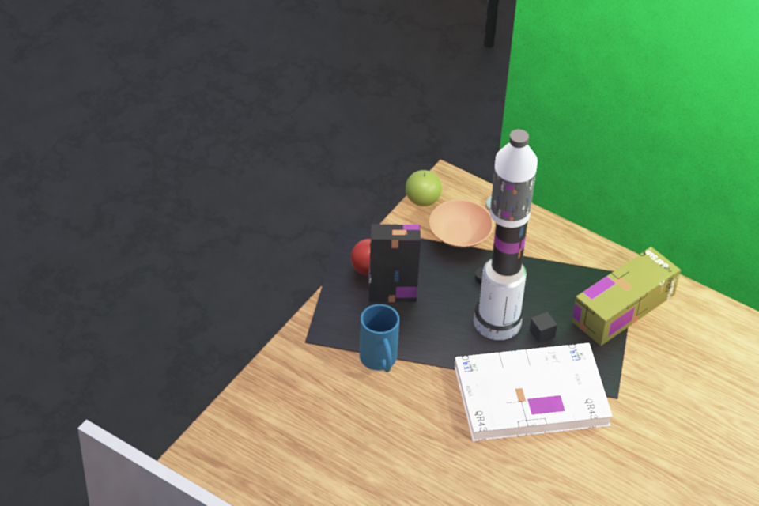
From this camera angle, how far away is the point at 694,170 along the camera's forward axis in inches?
136.15

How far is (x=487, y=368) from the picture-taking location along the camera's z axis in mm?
3046

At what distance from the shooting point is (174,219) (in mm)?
4174

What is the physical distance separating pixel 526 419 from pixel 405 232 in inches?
15.27

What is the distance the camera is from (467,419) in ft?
9.851

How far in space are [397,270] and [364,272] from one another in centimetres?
9.4

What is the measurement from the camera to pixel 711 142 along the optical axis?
11.117ft

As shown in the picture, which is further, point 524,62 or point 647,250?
point 524,62

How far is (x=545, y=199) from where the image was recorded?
3.760m

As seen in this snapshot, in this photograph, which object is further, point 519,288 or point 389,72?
point 389,72

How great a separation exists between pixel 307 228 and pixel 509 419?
1302mm

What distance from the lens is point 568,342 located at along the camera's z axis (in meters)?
3.127

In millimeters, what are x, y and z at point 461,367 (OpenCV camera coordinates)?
(141, 197, 3046)

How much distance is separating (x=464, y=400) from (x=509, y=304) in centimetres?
18.4

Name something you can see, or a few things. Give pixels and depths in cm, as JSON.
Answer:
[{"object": "cube", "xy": [543, 327], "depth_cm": 310.4}, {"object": "can", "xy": [501, 296], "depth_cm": 303.9}]

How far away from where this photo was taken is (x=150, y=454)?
370.7cm

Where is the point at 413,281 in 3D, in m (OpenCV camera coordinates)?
(0.061, 0.050, 3.138)

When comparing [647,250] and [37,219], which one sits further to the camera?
[37,219]
